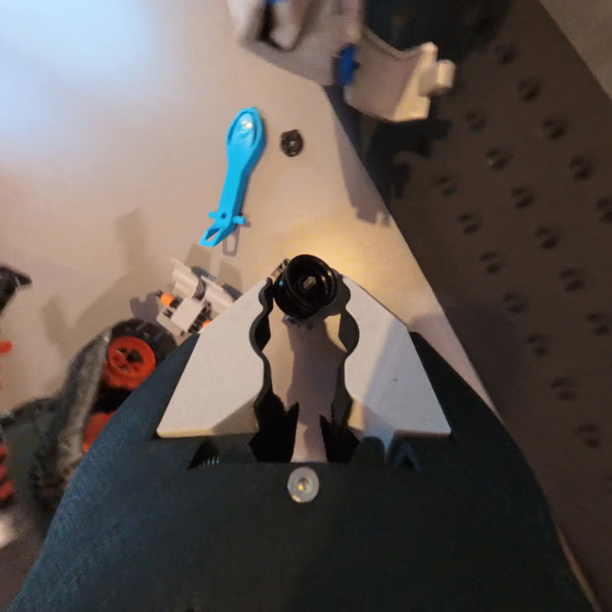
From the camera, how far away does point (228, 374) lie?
0.252 feet

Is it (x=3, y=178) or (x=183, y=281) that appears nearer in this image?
(x=183, y=281)

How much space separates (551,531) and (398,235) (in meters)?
0.14

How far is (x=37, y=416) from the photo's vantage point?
13.9 centimetres

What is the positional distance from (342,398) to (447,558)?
0.04m

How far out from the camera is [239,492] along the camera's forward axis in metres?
0.05

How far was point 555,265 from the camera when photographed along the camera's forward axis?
0.12 metres

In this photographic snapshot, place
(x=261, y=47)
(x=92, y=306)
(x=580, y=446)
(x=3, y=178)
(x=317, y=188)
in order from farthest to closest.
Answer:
(x=3, y=178) > (x=92, y=306) > (x=317, y=188) > (x=580, y=446) > (x=261, y=47)

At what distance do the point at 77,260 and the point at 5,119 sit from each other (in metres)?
0.17

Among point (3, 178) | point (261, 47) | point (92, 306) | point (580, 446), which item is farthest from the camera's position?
point (3, 178)

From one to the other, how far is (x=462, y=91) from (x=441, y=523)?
0.17 m

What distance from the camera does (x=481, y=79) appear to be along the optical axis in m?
0.12

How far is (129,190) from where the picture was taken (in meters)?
0.21

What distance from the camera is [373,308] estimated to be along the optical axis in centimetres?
10.6

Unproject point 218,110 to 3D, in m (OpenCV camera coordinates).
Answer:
(-0.064, -0.141, 0.186)

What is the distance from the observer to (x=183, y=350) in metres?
0.09

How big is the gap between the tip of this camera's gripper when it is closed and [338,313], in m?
0.03

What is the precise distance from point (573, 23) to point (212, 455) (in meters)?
0.24

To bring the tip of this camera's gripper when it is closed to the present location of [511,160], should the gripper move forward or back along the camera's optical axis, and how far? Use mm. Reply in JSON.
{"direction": "back", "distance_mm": 31}

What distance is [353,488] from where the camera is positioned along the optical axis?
4.9 cm

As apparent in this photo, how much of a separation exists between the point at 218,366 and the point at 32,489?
0.410 feet

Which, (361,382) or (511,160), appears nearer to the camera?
(361,382)

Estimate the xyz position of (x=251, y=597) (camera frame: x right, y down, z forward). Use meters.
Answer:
(-0.008, 0.042, 0.037)

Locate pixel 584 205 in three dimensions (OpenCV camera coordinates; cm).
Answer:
(12.3, -4.4, 11.3)

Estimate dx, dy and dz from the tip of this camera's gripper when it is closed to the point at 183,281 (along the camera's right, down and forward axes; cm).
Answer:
(-8.7, -0.2, 3.0)

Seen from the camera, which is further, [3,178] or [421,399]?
[3,178]

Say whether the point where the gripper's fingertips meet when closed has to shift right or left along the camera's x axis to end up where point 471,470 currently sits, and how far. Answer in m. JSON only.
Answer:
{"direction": "right", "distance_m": 0.035}
